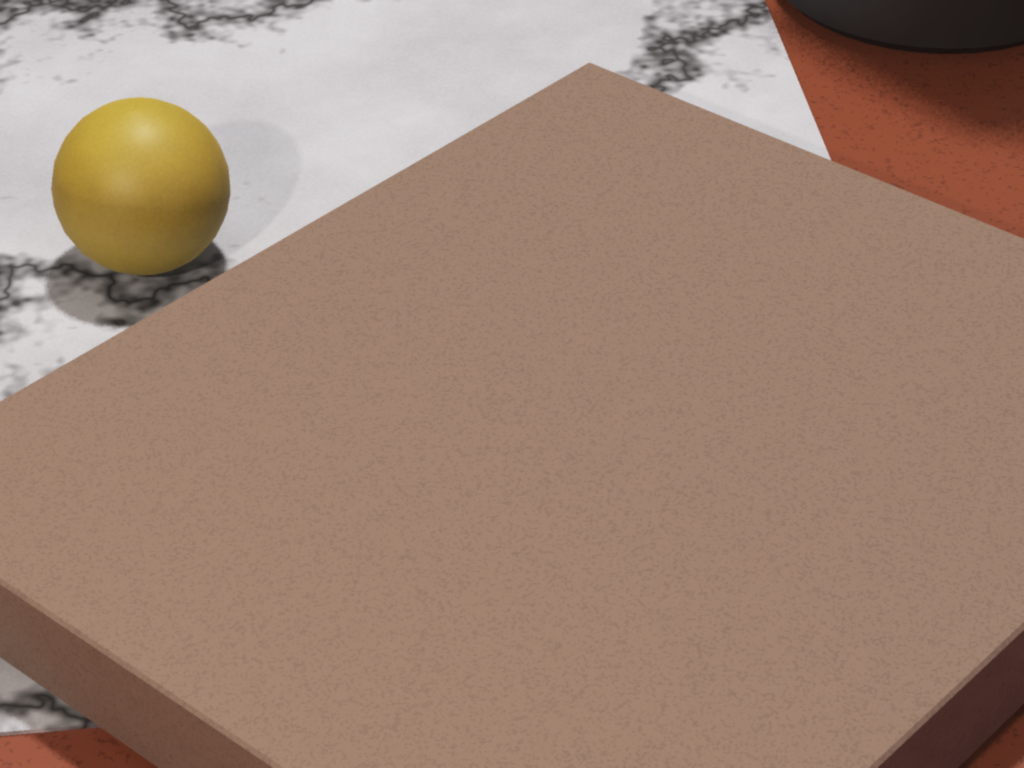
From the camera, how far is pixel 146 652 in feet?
1.571

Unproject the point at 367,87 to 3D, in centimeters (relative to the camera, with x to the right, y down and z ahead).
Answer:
(-4.2, -8.5, 70.8)

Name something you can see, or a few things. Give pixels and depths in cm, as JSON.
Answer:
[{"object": "ball", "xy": [140, 186], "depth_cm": 60.1}]

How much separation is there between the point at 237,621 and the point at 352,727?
0.127 ft

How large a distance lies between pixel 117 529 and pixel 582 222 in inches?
5.99

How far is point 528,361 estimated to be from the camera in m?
0.555

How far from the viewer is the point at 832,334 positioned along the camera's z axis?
0.561m

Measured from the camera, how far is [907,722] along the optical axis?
45.9 cm

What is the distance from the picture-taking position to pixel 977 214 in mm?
649

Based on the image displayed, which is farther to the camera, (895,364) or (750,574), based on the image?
(895,364)

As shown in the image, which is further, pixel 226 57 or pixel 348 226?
pixel 226 57

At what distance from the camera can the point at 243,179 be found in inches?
26.29

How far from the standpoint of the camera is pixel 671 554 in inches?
19.68

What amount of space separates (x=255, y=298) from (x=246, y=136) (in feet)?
0.395

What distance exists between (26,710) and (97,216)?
14.8 cm

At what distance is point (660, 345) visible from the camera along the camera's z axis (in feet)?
1.834

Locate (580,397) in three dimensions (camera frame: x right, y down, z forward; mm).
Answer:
(15, 3, 544)

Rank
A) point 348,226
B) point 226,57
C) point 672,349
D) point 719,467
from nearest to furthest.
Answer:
point 719,467 < point 672,349 < point 348,226 < point 226,57
